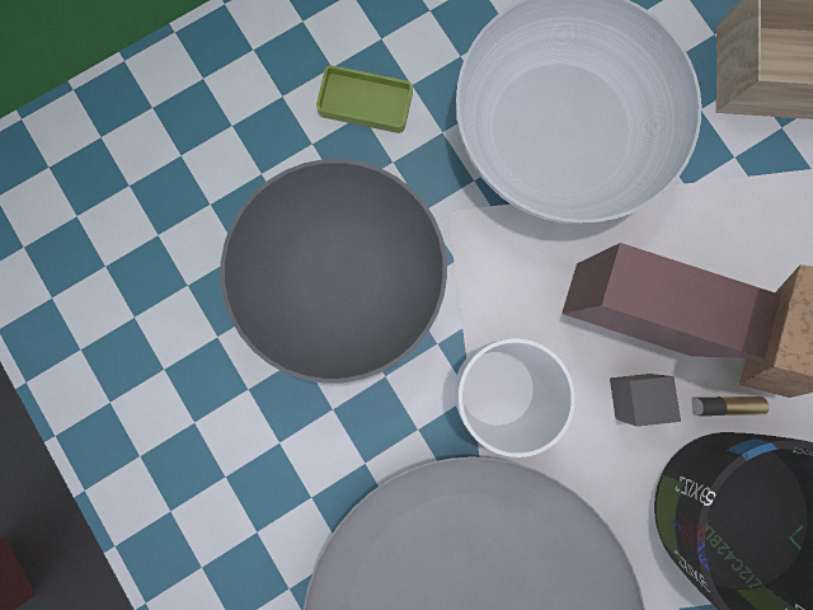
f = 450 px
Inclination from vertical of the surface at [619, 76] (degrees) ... 57
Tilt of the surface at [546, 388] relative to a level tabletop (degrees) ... 82
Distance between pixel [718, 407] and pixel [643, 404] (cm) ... 6.9
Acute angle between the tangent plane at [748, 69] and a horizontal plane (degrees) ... 90
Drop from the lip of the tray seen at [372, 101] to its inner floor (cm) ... 0.8
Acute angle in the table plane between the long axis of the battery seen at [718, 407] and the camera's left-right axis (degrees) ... 1
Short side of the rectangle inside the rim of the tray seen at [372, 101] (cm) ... 3.5
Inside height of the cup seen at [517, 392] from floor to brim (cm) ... 6.4
